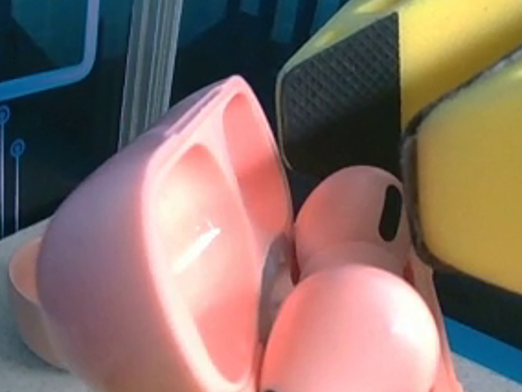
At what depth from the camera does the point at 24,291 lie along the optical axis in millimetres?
539

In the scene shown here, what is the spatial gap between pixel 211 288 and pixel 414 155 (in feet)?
0.074

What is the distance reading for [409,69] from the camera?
0.348 feet

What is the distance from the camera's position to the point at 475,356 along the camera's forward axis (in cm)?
69.8

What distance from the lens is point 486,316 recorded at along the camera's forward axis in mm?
726

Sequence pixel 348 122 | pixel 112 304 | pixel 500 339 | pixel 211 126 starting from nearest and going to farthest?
pixel 112 304, pixel 211 126, pixel 348 122, pixel 500 339

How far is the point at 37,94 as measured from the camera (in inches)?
27.95

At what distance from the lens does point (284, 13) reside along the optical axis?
73.4 cm

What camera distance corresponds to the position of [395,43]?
0.105 metres

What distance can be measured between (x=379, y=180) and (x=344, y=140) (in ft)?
0.071

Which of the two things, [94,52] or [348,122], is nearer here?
[348,122]

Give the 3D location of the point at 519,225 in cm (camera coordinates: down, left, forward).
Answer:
(0.3, -2.3, 6.2)

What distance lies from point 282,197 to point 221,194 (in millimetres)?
18

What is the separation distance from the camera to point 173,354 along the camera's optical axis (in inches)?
2.05

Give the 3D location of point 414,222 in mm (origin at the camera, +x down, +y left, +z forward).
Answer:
(3, -15, 69)

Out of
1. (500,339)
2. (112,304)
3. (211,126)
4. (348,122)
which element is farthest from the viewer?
(500,339)

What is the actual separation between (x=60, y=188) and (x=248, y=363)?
2.494ft

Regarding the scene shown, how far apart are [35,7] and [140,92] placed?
0.175 meters

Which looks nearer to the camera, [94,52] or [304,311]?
[304,311]

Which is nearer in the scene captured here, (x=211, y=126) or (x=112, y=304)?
(x=112, y=304)

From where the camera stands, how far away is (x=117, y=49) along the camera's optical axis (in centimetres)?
78.6

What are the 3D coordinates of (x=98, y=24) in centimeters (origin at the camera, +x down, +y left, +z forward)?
(-17.3, 16.3, 74.7)

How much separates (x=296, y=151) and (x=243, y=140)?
0.065 feet
